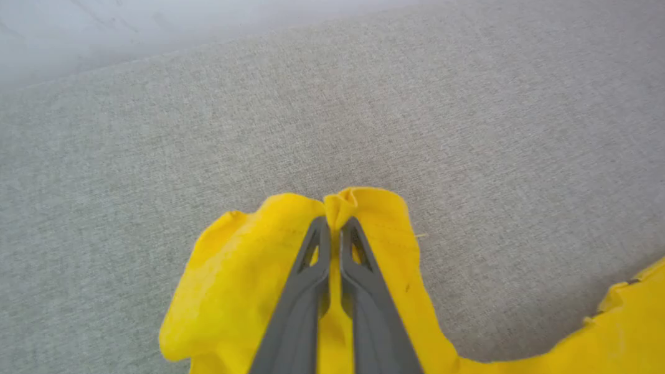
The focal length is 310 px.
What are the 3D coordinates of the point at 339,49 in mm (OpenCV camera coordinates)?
(5, -99, 219)

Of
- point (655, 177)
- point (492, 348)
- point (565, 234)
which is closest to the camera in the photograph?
point (492, 348)

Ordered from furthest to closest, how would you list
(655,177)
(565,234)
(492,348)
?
(655,177) > (565,234) > (492,348)

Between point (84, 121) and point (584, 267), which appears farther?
point (84, 121)

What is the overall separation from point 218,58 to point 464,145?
0.17 meters

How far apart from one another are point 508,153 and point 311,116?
0.397 feet

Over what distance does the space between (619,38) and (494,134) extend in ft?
0.62

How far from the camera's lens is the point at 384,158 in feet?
0.57

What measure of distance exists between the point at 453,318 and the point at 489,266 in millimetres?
33

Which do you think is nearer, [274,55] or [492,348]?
[492,348]

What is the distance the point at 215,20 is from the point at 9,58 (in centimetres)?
18.8

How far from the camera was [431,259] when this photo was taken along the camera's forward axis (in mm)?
150

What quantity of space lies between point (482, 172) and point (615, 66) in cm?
17.6

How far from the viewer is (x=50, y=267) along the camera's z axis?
0.14 m

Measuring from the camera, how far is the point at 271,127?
181 millimetres

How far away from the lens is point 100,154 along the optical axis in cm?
16.9

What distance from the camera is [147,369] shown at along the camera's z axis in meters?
0.13

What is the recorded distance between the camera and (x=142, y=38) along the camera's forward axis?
0.30 m

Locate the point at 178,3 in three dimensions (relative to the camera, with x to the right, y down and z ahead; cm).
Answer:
(-14.1, -16.9, 28.1)

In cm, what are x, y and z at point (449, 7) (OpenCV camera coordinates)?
(9.8, -15.1, 24.8)

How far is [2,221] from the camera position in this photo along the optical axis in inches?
5.94

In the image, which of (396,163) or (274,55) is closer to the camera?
(396,163)

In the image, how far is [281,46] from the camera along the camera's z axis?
21.9cm
